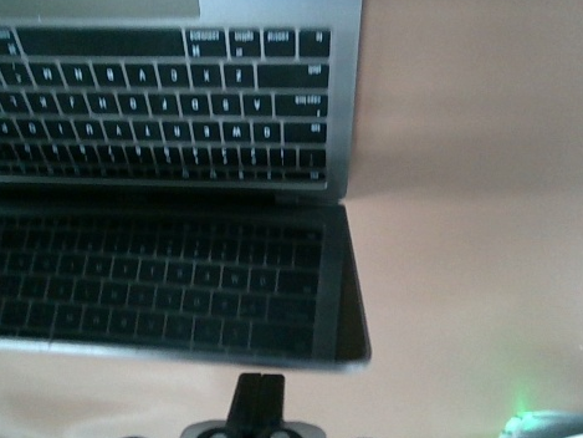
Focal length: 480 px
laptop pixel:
(118, 113)
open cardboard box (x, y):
no open cardboard box visible
